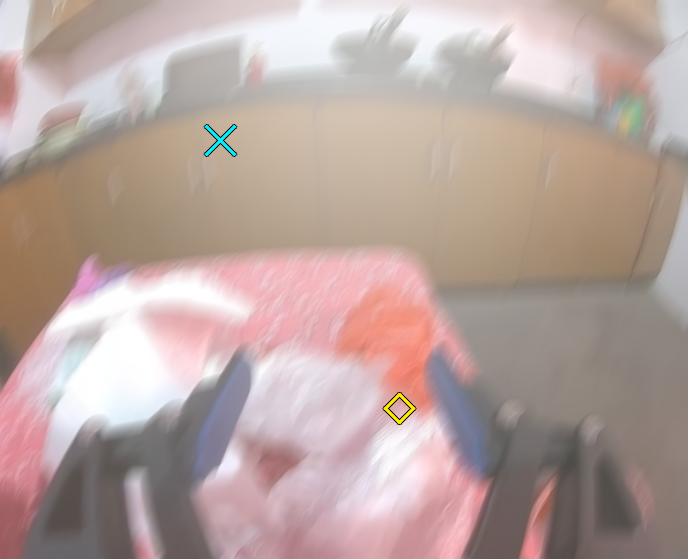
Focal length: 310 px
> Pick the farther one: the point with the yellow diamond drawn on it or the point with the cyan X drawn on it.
the point with the cyan X drawn on it
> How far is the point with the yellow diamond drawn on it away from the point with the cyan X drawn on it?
0.947 m
